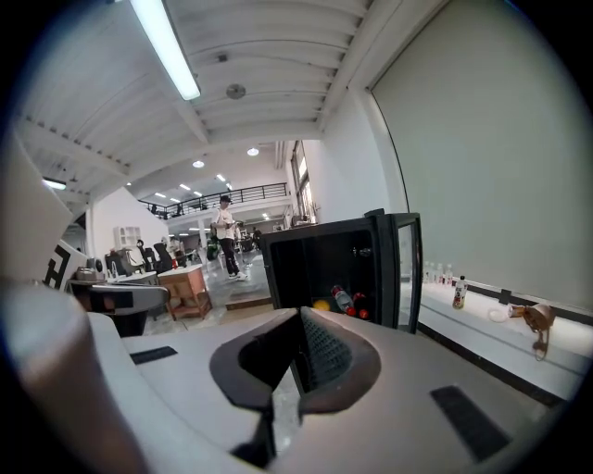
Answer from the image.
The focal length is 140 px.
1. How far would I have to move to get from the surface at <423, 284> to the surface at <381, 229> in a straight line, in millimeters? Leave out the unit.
1359
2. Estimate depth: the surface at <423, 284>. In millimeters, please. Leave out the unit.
1082
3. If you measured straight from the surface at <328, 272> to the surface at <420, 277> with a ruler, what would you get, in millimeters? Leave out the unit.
472
